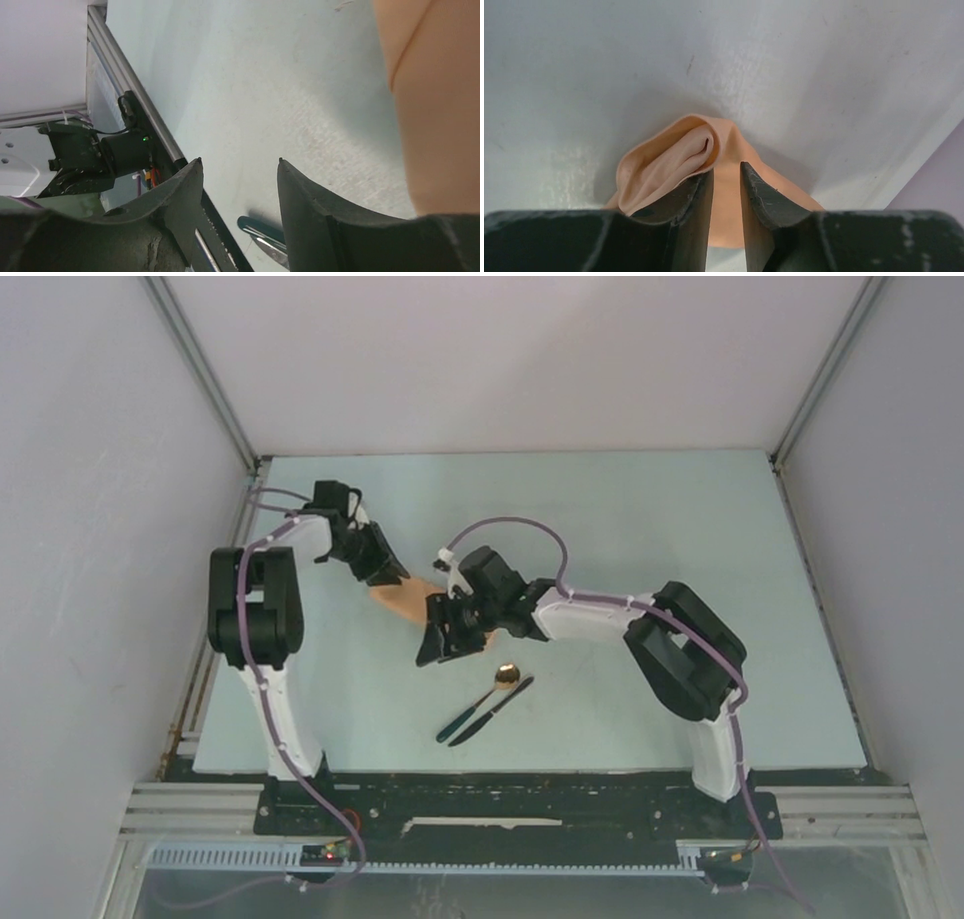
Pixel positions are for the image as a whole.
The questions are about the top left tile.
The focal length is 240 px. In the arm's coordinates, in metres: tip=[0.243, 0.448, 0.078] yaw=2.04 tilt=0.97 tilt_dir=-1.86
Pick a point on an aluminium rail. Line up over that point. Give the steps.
Aluminium rail: at (126, 75)
Spot straight below the gripper: (299, 141)
Gap right in the picture ≈ -0.339 m
Gap up in the picture ≈ 0.042 m
Picture right, in the arm's axes = (cos(yaw), sin(yaw)) = (cos(2.04), sin(2.04)) = (-0.452, 0.892)
Picture up, in the arm's axes = (-sin(yaw), cos(yaw)) = (-0.892, -0.452)
Move = gap right * picture right + gap up * picture up = -0.339 * (-0.452, 0.892) + 0.042 * (-0.892, -0.452) = (0.116, -0.321) m
Target = tip + move = (0.243, 0.448) + (0.116, -0.321) = (0.359, 0.127) m
Distance to move = sqrt(0.116^2 + (-0.321)^2) = 0.341 m
Lined up already (within 0.02 m)? 0.341 >= 0.02, so no
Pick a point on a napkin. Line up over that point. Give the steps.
Napkin: at (442, 113)
Spot straight below the gripper: (299, 141)
Gap right in the picture ≈ 0.084 m
Gap up in the picture ≈ 0.036 m
Picture right, in the arm's axes = (cos(yaw), sin(yaw)) = (cos(2.04), sin(2.04)) = (-0.452, 0.892)
Picture up, in the arm's axes = (-sin(yaw), cos(yaw)) = (-0.892, -0.452)
Move = gap right * picture right + gap up * picture up = 0.084 * (-0.452, 0.892) + 0.036 * (-0.892, -0.452) = (-0.070, 0.059) m
Target = tip + move = (0.243, 0.448) + (-0.070, 0.059) = (0.173, 0.507) m
Distance to move = sqrt((-0.070)^2 + 0.059^2) = 0.092 m
Lined up already (within 0.02 m)? 0.092 >= 0.02, so no
